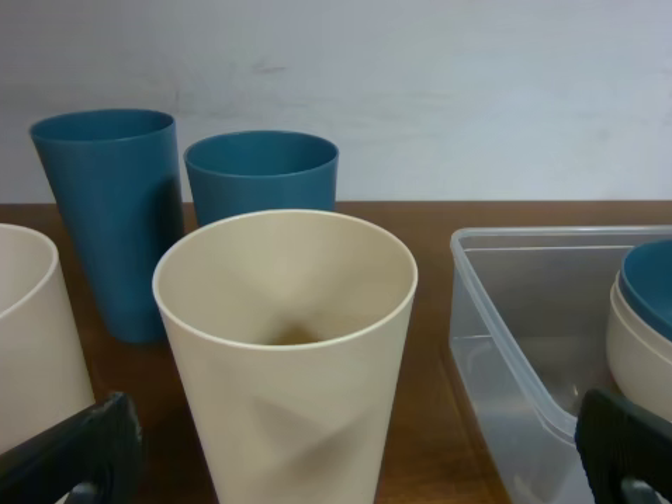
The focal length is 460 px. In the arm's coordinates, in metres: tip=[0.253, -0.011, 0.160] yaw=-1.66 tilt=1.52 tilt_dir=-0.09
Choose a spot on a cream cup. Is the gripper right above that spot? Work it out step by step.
Cream cup: at (287, 350)
Spot straight below the gripper: below the image
Gap right in the image ~ -0.021 m
Gap up in the image ~ 0.035 m
Image right, in the arm's axes = (cos(yaw), sin(yaw)) = (cos(-1.66), sin(-1.66)) = (-0.089, -0.996)
Image up, in the arm's axes = (-sin(yaw), cos(yaw)) = (0.996, -0.089)
Move = gap right * image right + gap up * image up = -0.021 * (-0.089, -0.996) + 0.035 * (0.996, -0.089) = (0.037, 0.018) m
Target = tip + move = (0.253, -0.011) + (0.037, 0.018) = (0.290, 0.007) m
Length of the move = sqrt(0.037**2 + 0.018**2) = 0.041 m
Lined up (within 0.02 m)? 0.041 >= 0.02, so no
